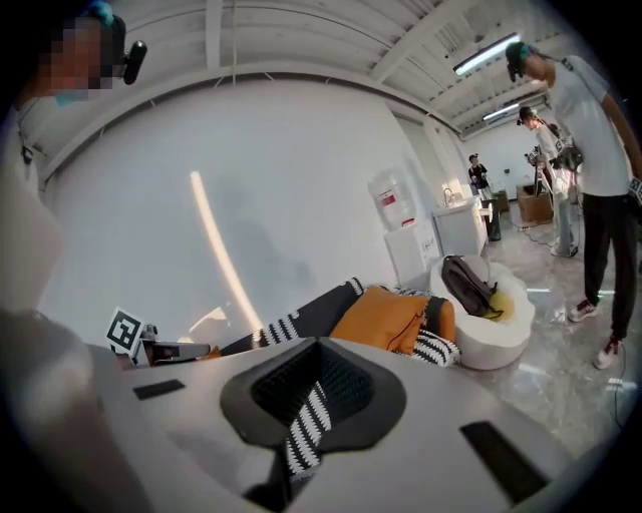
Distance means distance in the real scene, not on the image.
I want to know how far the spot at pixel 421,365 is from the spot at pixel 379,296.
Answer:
About 69.5cm
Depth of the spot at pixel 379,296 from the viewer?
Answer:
About 70.7cm
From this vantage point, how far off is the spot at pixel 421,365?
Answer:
About 6.3cm
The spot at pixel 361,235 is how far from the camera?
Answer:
About 116.3cm
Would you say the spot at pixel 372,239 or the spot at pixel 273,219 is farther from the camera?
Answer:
The spot at pixel 372,239
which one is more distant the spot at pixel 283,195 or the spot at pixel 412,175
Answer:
The spot at pixel 412,175
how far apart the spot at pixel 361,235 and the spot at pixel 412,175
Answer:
About 119.9cm
